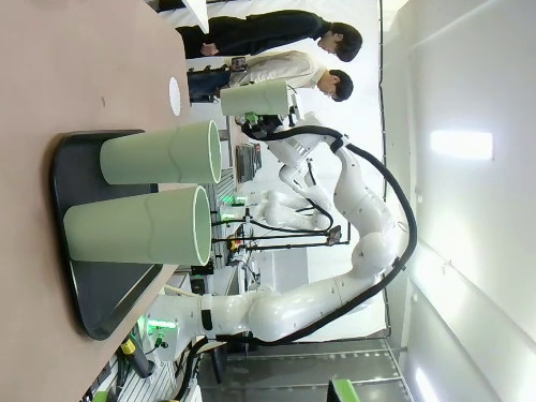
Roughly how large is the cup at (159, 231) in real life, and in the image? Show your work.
Real size ≈ 16.4 cm
Edges: (69, 246), (210, 224)
Apparent size = √((210 − 69)² + (246 − 224)²) = 143 px
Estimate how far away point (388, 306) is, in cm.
449.0
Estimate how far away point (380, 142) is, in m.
3.826
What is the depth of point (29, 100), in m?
0.340
